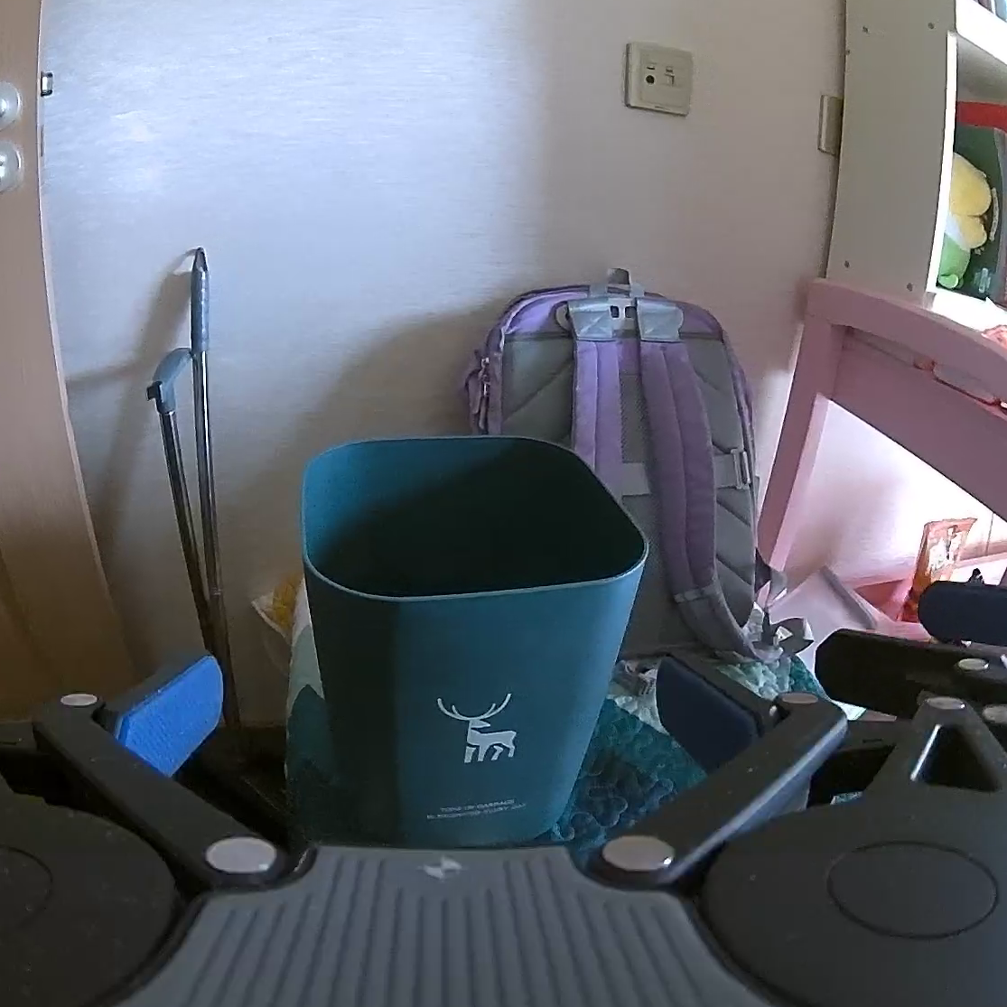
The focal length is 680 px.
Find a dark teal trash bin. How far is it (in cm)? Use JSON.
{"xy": [474, 571], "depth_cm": 63.0}
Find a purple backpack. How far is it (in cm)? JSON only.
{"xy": [625, 375], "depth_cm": 72.2}
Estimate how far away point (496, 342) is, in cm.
73.0
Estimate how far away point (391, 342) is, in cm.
78.7
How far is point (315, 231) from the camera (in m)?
0.713
